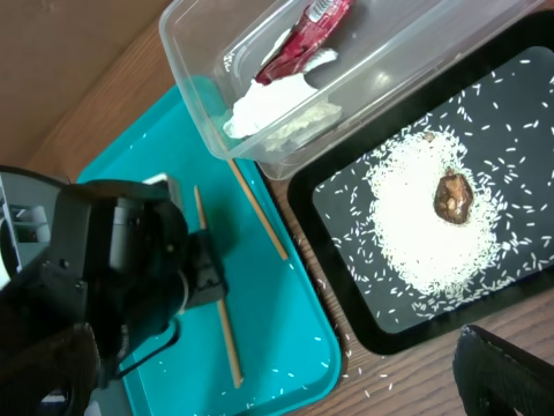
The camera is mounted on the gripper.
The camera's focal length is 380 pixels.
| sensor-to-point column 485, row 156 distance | 0.328 m |
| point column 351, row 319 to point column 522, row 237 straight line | 0.164 m |
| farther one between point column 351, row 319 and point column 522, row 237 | Point column 351, row 319 |
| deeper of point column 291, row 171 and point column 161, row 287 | Point column 291, row 171 |
